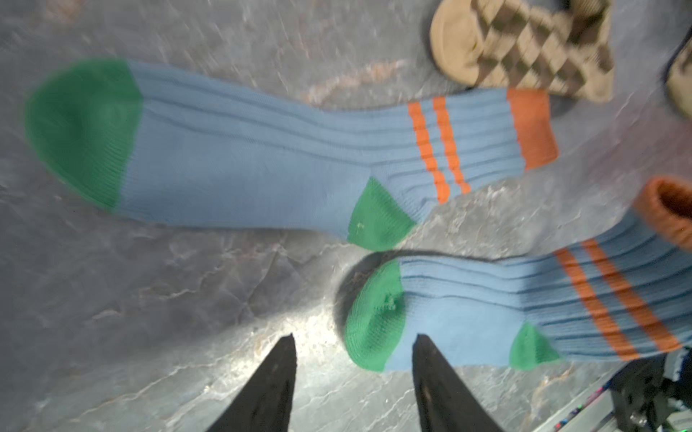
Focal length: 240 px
gripper-frame vertical shift to the tan argyle sock @ (501, 42) (cm; use signs: + is down)	-11.4
the tan argyle sock @ (501, 42) left/right from fingers (cm; count right as positive)	11.8
